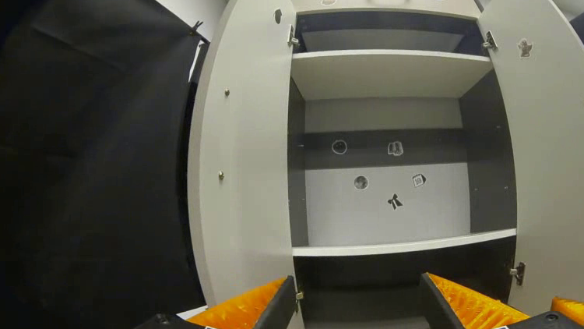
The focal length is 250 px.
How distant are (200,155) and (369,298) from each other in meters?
0.556

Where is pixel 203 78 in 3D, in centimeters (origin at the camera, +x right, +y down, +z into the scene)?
(-9.8, -9.9, 23.7)

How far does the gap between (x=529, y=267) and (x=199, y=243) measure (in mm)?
541

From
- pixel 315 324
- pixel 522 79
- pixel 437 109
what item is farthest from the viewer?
pixel 437 109

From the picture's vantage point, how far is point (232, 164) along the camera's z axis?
0.287 metres

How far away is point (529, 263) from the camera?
0.890 ft

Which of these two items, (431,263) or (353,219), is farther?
(353,219)

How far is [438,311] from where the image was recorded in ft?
0.291

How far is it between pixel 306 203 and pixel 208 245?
1.807 ft

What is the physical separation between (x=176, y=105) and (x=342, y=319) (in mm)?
1055

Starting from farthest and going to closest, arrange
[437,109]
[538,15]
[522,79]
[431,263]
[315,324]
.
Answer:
[437,109], [431,263], [315,324], [522,79], [538,15]

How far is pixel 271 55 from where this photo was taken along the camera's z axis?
413mm

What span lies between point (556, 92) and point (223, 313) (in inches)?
20.37

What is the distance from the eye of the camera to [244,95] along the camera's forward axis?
1.049 ft

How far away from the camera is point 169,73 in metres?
0.962

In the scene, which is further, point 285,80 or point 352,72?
point 352,72

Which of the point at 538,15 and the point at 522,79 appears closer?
the point at 538,15

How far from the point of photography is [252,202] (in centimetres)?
33.3

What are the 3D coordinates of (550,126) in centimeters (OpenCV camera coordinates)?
(41.7, -8.1, 24.1)

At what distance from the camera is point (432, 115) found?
26.40 inches

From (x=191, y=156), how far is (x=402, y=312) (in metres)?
0.530

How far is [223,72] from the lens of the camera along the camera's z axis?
26.0 centimetres

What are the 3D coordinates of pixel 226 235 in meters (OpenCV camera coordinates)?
(-0.074, 0.083, 0.255)
